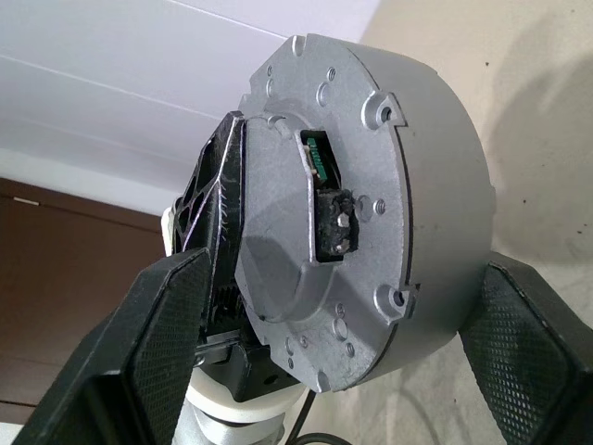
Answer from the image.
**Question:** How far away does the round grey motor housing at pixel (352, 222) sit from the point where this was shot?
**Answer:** I'd estimate 8.0 cm.

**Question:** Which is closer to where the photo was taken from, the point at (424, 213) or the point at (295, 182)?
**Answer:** The point at (424, 213) sits closer.

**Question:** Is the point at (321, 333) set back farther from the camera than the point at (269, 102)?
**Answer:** no

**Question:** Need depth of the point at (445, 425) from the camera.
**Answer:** I'd say 19.9 cm.

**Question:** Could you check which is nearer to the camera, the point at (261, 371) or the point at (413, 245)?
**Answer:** Closer: the point at (413, 245)

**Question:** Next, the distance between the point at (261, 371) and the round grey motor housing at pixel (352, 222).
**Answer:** I'd say 8.1 cm.

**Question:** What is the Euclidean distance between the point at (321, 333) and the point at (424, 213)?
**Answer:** I'd say 4.2 cm.

